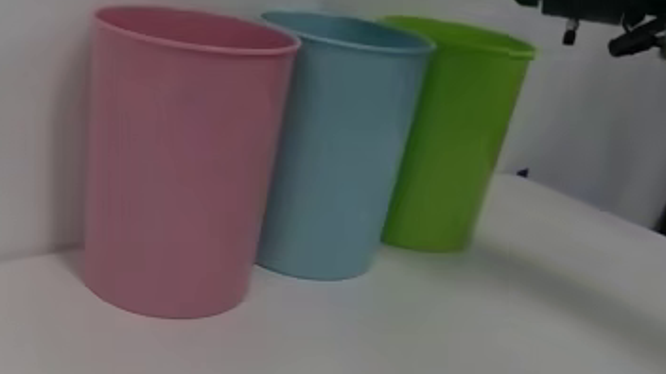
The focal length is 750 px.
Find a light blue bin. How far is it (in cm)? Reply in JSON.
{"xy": [350, 104], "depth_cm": 56.7}
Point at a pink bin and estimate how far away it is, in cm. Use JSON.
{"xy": [184, 135], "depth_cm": 48.6}
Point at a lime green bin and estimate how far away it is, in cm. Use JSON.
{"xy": [464, 110], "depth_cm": 65.5}
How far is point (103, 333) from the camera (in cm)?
53.6
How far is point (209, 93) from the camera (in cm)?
47.2
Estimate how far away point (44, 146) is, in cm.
59.5
